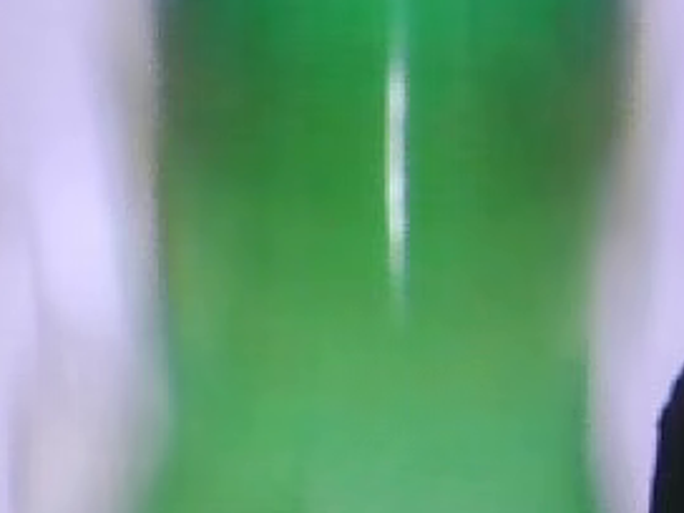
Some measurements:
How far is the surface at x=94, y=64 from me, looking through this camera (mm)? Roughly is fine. 399 mm.
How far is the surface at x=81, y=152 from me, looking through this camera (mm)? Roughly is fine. 417 mm.
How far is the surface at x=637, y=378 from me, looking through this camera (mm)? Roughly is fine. 428 mm.
